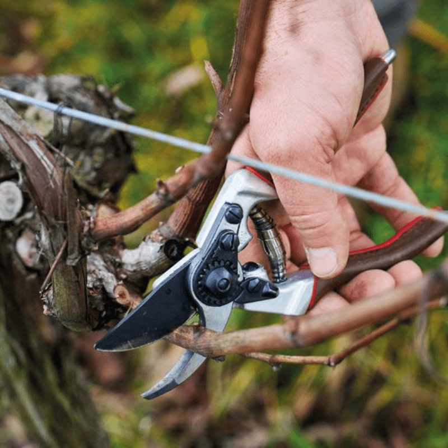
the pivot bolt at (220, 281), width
1.1 cm
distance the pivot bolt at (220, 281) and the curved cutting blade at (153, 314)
3.0 cm
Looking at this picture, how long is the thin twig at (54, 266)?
2.2 cm
